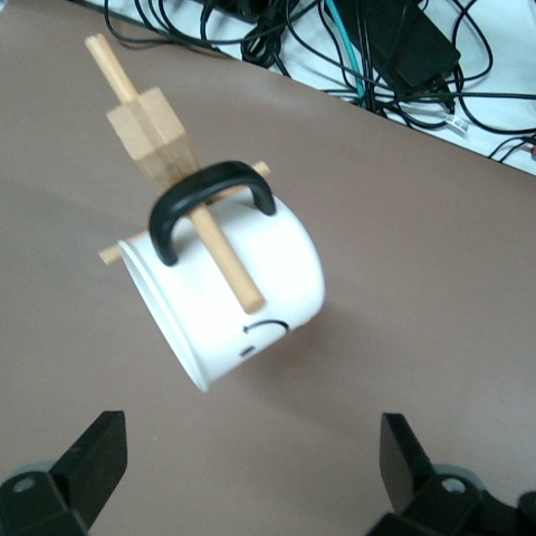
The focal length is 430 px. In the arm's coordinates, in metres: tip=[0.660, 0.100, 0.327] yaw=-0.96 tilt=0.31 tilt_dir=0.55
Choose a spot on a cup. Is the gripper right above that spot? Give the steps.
Cup: pixel (294, 268)
Going straight down, the gripper lands at: (267, 392)
Gap right in the image ≈ 0.020 m
Gap up in the image ≈ 0.077 m
Image right, in the arm's axes = (cos(yaw), sin(yaw)) = (cos(-0.96), sin(-0.96)) = (0.574, -0.819)
Image up, in the arm's axes = (-sin(yaw), cos(yaw)) = (0.819, 0.574)
Move = gap right × image right + gap up × image up = 0.020 × (0.574, -0.819) + 0.077 × (0.819, 0.574) = (0.075, 0.028) m
Goal = tip + move = (0.660, 0.100) + (0.075, 0.028) = (0.735, 0.128) m
Length of the move = √(0.075² + 0.028²) = 0.080 m
Lined up (within 0.02 m)? 0.080 ≥ 0.02, so no
